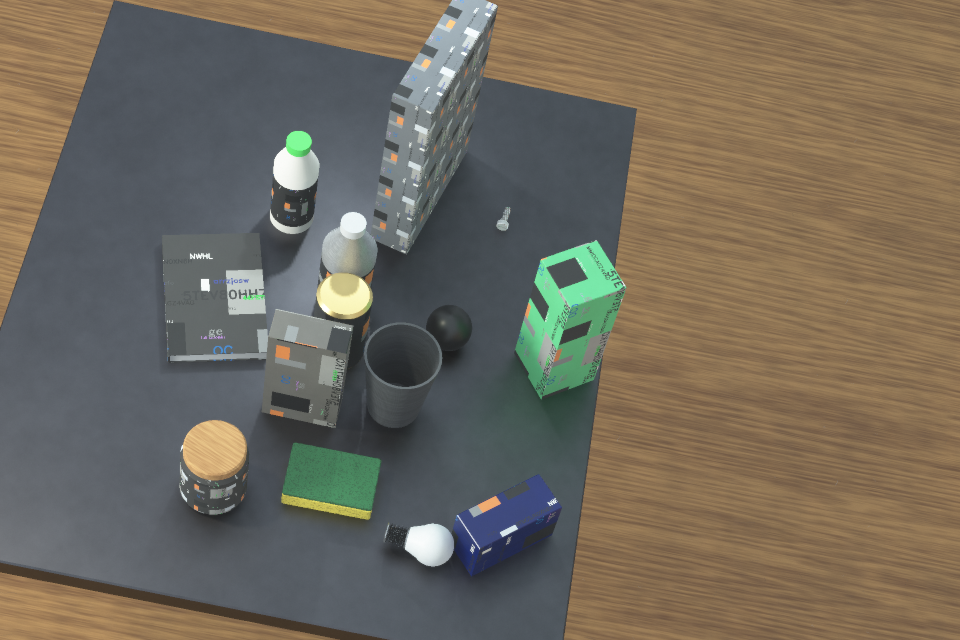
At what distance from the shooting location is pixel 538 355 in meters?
2.367

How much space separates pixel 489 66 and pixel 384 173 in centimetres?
135.5

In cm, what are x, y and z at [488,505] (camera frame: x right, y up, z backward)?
(1.0, -21.1, -223.5)

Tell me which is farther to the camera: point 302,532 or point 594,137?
point 594,137

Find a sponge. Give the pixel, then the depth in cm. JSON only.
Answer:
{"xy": [331, 481], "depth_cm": 227.3}

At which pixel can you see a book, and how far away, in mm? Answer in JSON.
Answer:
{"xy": [214, 297], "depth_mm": 2401}

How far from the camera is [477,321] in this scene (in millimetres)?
2456

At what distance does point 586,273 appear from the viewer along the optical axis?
7.425ft

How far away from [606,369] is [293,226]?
3.339ft

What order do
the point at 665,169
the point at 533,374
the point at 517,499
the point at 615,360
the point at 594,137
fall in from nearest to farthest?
the point at 517,499 → the point at 533,374 → the point at 594,137 → the point at 615,360 → the point at 665,169

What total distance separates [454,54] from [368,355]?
0.367m

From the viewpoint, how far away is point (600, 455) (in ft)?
10.733

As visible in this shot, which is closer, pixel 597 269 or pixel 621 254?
pixel 597 269

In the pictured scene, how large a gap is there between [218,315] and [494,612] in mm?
497

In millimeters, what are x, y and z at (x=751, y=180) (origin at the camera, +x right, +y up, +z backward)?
(502, 258, -3636)

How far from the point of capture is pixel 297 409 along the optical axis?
2.323 m

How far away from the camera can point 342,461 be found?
2.290 m

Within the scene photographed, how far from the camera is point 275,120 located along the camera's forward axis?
2.584m

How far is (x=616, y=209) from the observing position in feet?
8.469
